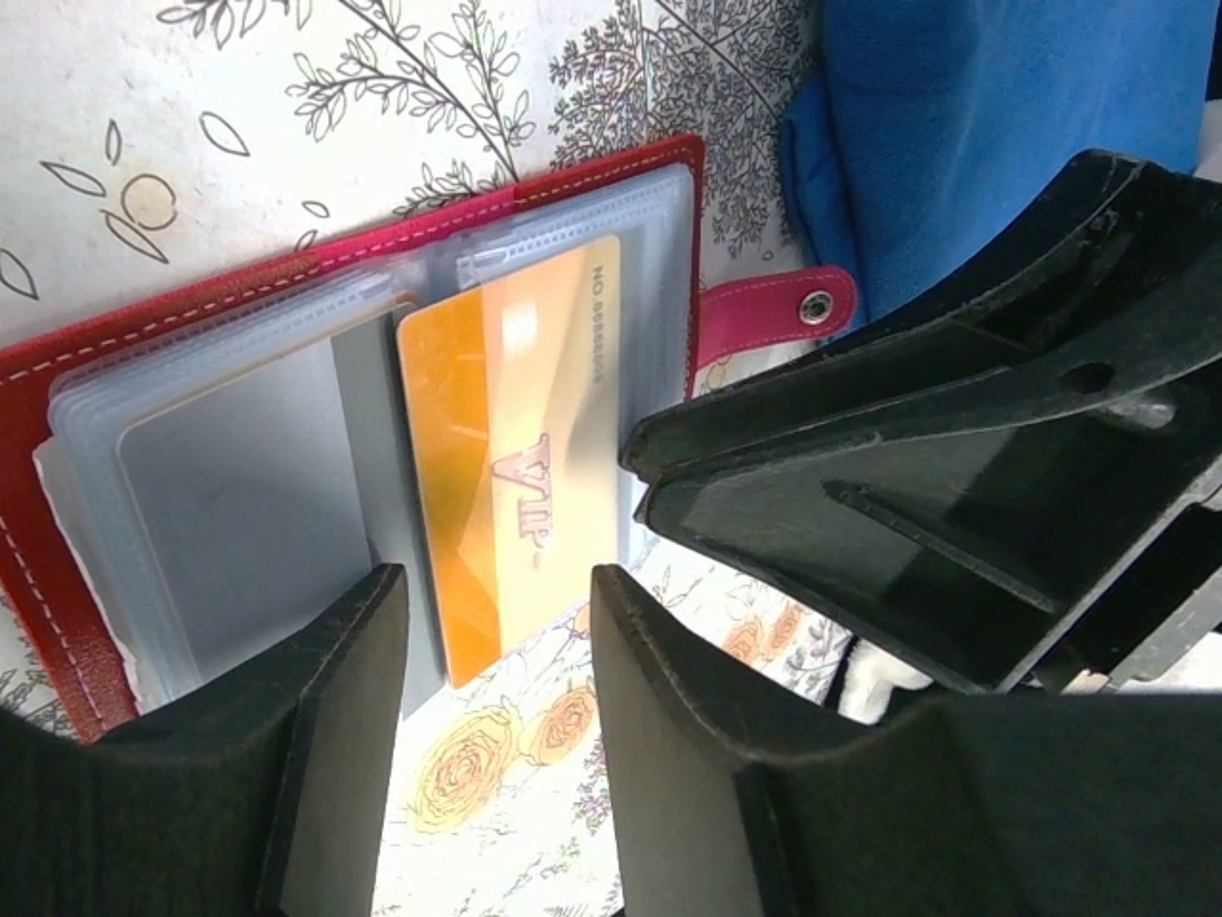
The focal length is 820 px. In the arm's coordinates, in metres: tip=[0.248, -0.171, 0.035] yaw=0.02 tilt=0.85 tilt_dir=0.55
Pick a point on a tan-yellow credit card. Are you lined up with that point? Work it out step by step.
Tan-yellow credit card: at (510, 348)
Where the gripper would land if lowered vertically: (448, 540)
Offset right in the image ≈ 0.015 m
Offset up in the image ≈ 0.035 m
Image right, in the arm's axes = (cos(yaw), sin(yaw)) = (cos(0.02), sin(0.02)) = (1.000, 0.020)
Image up, in the arm's axes = (-sin(yaw), cos(yaw)) = (-0.020, 1.000)
Move = offset right * image right + offset up * image up = 0.015 * (1.000, 0.020) + 0.035 * (-0.020, 1.000) = (0.014, 0.035) m
New position = tip + move = (0.248, -0.171) + (0.014, 0.035) = (0.262, -0.136) m
Length of the move = sqrt(0.014^2 + 0.035^2) = 0.038 m
Lined up (within 0.02 m)? 0.038 >= 0.02, so no
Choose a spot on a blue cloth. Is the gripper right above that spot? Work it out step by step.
Blue cloth: at (976, 86)
Where the gripper would land if lowered vertically: (448, 540)
Offset right in the image ≈ 0.158 m
Offset up in the image ≈ 0.076 m
Image right, in the arm's axes = (cos(yaw), sin(yaw)) = (cos(0.02), sin(0.02)) = (1.000, 0.020)
Image up, in the arm's axes = (-sin(yaw), cos(yaw)) = (-0.020, 1.000)
Move = offset right * image right + offset up * image up = 0.158 * (1.000, 0.020) + 0.076 * (-0.020, 1.000) = (0.156, 0.079) m
New position = tip + move = (0.248, -0.171) + (0.156, 0.079) = (0.404, -0.092) m
Length of the move = sqrt(0.156^2 + 0.079^2) = 0.175 m
Lined up (within 0.02 m)? 0.175 >= 0.02, so no
